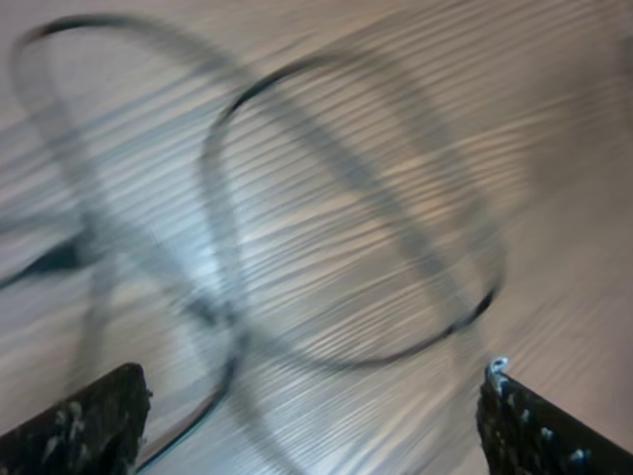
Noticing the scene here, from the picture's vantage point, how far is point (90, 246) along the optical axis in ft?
0.84

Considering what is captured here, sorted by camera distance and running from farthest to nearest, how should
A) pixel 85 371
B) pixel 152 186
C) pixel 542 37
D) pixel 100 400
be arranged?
pixel 542 37
pixel 152 186
pixel 85 371
pixel 100 400

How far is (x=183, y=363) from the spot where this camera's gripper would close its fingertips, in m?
0.19

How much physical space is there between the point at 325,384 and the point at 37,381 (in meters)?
0.17

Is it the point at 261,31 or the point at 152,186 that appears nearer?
the point at 152,186

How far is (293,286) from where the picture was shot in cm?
29.6

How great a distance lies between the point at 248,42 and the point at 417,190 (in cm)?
16.9

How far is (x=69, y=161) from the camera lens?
259 millimetres

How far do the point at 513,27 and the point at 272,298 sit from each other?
0.35 meters

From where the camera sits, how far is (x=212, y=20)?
303 millimetres

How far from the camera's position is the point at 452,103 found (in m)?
0.37

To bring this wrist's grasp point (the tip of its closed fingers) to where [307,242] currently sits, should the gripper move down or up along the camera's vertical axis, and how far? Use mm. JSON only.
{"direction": "up", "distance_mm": 31}

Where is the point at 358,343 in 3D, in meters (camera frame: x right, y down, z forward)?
(0.030, 0.076, 0.306)

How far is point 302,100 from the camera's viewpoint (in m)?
0.32

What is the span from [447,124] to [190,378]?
0.28 metres

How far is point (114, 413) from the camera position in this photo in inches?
3.17

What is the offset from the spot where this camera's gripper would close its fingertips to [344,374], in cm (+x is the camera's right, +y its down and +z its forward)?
(2.0, 6.2, 20.5)

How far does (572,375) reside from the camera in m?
0.37

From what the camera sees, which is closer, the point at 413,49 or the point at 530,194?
the point at 413,49

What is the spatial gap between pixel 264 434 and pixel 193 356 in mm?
69

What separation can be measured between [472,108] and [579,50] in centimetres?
16.6

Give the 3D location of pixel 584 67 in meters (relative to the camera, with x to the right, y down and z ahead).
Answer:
(0.274, -0.173, 0.432)

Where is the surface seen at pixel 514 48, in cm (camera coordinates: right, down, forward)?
(18.8, -17.9, 40.2)

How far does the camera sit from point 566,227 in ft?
1.29

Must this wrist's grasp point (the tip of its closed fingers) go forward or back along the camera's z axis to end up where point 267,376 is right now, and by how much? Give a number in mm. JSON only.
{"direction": "forward", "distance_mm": 186}

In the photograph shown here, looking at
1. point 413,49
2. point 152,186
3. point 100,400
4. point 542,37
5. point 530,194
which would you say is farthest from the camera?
point 542,37

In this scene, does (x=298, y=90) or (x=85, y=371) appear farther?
(x=298, y=90)
